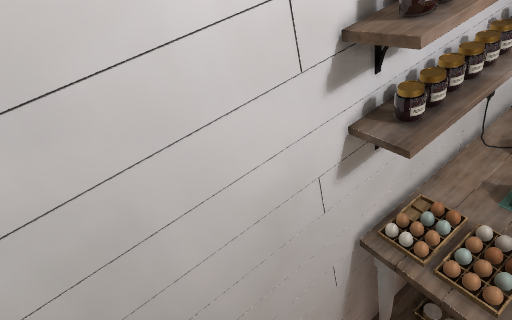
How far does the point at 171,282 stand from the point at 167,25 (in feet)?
1.72

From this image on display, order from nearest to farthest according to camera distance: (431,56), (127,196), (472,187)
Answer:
(127,196)
(431,56)
(472,187)

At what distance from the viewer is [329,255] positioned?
1.00 metres

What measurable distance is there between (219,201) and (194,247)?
121 mm

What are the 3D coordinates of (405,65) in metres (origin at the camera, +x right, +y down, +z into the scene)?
(0.421, -0.266, 0.791)

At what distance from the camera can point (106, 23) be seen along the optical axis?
37.8cm

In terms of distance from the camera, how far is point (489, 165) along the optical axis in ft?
3.73

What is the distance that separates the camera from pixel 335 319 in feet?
4.20

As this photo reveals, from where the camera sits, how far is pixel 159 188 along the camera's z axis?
1.710 feet

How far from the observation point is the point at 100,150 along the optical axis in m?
0.44

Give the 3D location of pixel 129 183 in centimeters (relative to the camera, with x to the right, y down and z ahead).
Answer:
(-21.9, 4.1, 48.5)

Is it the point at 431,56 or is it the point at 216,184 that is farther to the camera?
the point at 431,56

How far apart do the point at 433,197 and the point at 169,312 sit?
3.320 feet

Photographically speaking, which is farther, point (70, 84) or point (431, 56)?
point (431, 56)

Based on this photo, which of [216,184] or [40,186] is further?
[216,184]

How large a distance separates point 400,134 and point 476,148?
0.82 meters

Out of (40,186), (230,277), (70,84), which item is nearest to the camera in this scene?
(70,84)

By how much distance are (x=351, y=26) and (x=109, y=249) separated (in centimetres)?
66.2

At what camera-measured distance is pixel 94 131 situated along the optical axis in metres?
0.42

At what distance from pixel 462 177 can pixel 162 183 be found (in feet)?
3.84

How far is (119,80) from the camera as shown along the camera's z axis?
16.29 inches

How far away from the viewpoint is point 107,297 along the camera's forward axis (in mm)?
554

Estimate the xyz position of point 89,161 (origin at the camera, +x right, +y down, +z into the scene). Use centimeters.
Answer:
(-25.8, 0.2, 43.6)
